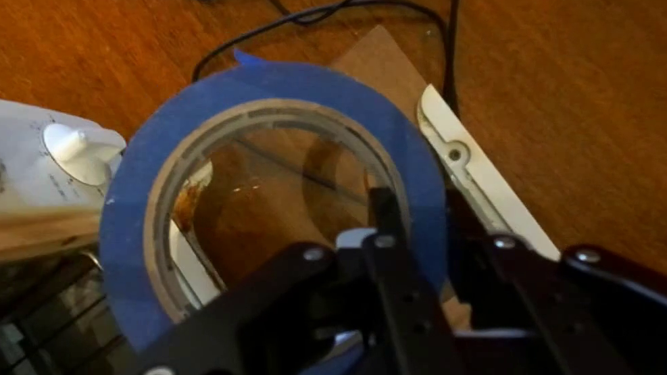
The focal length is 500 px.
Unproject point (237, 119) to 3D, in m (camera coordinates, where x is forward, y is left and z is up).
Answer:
(0.154, 0.030, 0.021)

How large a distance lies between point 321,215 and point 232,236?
0.189ft

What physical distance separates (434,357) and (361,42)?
223 mm

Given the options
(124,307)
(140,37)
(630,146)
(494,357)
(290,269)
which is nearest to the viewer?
(494,357)

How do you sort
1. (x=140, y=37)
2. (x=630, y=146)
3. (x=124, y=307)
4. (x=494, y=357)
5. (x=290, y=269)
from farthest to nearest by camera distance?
(x=140, y=37) > (x=630, y=146) > (x=124, y=307) > (x=290, y=269) > (x=494, y=357)

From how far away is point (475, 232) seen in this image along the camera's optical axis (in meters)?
0.140

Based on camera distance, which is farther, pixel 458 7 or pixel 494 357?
pixel 458 7

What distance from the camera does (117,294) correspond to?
0.480 feet

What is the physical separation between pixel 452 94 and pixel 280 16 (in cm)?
11.9

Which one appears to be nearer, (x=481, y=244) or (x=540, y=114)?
(x=481, y=244)

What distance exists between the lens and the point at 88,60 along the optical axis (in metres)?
0.332

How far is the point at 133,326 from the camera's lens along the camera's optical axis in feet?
0.476

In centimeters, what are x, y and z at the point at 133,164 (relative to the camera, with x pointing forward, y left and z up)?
(15.1, 6.1, 0.7)

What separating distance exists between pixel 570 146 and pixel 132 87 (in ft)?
0.902

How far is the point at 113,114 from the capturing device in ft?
1.075

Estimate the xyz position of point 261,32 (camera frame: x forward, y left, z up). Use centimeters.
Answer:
(30.9, 4.6, 9.8)

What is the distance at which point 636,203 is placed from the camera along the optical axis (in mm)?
278

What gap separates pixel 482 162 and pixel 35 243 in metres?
0.211

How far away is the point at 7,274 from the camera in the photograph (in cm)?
22.6

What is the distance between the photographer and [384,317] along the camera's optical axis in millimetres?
94

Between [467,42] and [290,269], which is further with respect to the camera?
[467,42]

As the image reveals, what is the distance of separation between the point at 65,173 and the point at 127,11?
13.8 centimetres

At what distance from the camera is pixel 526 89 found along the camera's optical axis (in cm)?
28.7
